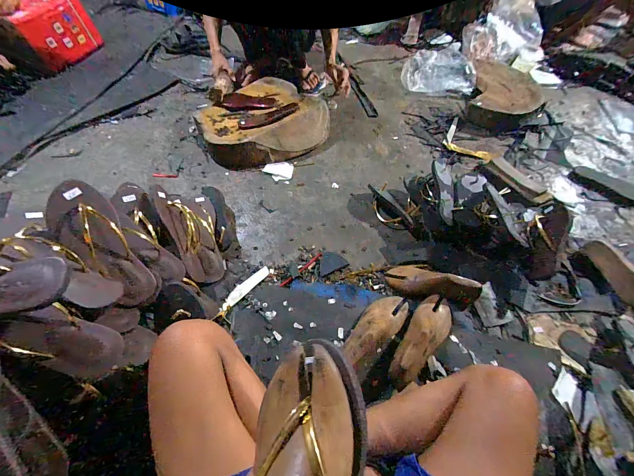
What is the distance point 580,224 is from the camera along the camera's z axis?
88.7cm

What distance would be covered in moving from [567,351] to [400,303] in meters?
0.400

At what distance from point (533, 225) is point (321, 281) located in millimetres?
560

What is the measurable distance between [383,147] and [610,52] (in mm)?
1140

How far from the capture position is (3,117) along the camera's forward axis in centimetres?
109.2

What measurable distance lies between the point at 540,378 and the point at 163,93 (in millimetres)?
1689

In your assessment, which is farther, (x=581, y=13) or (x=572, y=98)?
(x=581, y=13)

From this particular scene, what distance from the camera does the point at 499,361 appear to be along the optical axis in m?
0.655

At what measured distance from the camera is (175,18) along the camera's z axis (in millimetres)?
1484

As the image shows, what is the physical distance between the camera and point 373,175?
97.9 centimetres

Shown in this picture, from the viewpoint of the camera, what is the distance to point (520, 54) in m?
1.346

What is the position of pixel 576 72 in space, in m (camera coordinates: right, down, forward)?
(1.183, -0.750, 1.269)

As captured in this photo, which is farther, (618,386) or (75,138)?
(75,138)

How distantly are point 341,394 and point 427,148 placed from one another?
1028mm

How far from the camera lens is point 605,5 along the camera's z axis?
1284mm

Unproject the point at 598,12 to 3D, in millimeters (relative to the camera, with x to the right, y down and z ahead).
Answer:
(1313, -1051, 1302)

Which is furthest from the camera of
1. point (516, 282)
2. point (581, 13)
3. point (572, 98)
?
point (581, 13)

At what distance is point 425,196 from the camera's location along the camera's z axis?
0.846 metres

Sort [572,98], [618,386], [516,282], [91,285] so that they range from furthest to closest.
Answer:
[572,98], [516,282], [618,386], [91,285]

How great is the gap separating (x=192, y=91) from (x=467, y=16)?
4.414 feet

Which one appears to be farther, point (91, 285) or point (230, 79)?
point (230, 79)

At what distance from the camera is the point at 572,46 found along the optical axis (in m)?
1.420

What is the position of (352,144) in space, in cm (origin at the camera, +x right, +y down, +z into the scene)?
(13.7, -35.5, 106.4)
